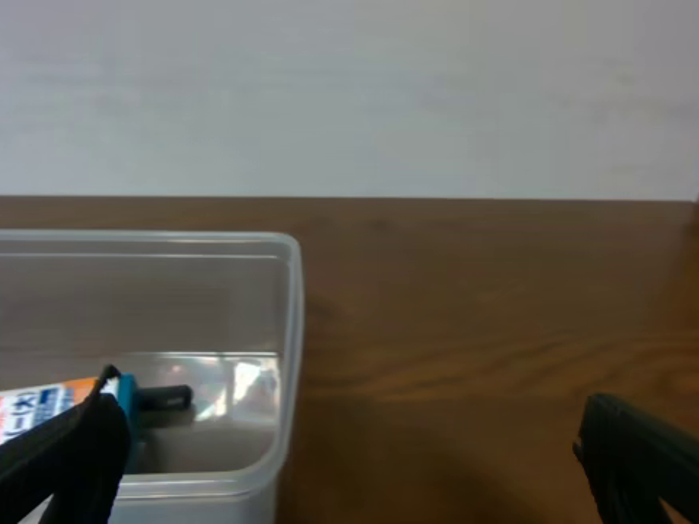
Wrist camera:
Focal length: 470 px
lateral offset of the container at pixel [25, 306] from the gripper fingers? Answer in mm. Reply in plain English.
228 mm left, approximately.
How far in front of the tool tip does the container sit along the gripper's pointing direction, ignoring sideways offset? Answer in mm. Reply in plain English.
About 211 mm.
